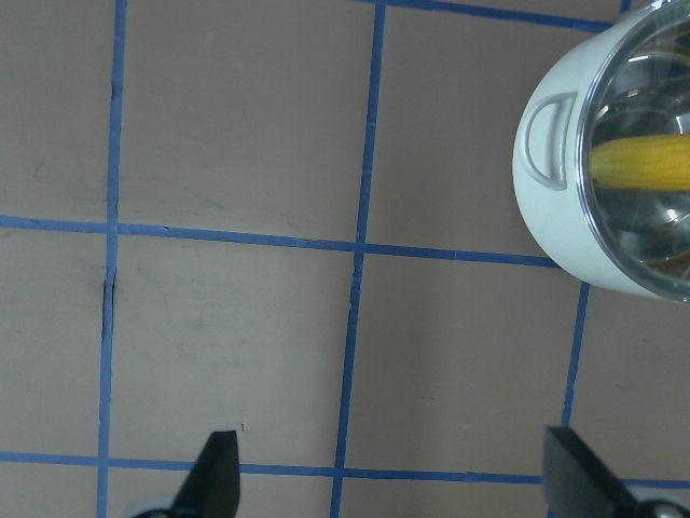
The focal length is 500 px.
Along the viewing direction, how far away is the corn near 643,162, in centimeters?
42 centimeters

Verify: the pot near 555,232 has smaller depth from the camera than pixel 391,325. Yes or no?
yes

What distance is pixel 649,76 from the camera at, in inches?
18 inches

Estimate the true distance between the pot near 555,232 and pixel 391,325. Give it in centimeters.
18 centimeters

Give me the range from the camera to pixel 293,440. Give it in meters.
0.52 meters

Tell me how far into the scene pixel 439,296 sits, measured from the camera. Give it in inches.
20 inches

